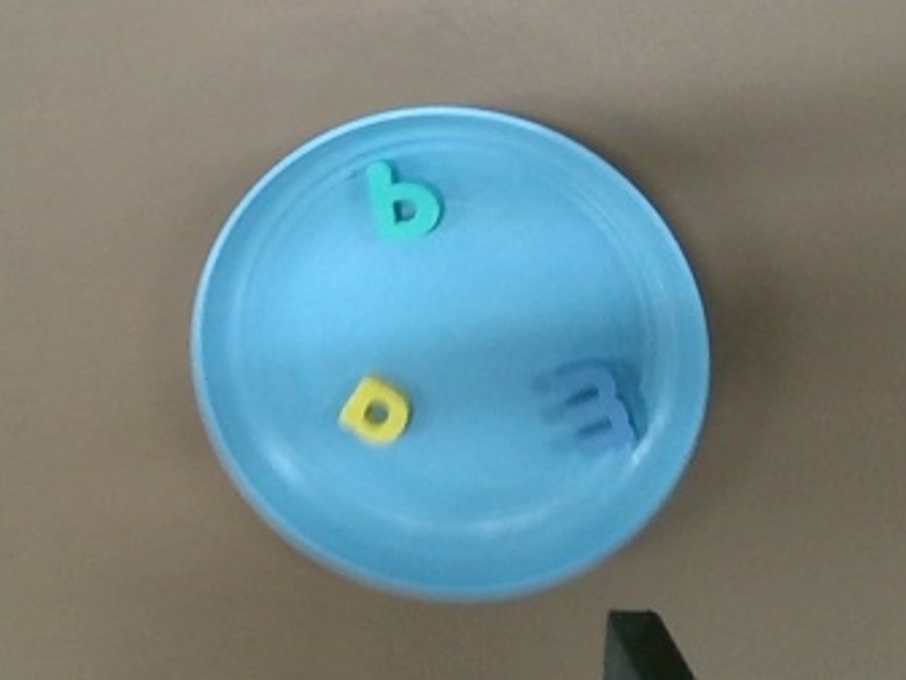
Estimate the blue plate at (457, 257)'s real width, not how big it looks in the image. Around 19.5 centimeters
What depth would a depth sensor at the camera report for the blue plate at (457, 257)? Around 40.6 centimeters
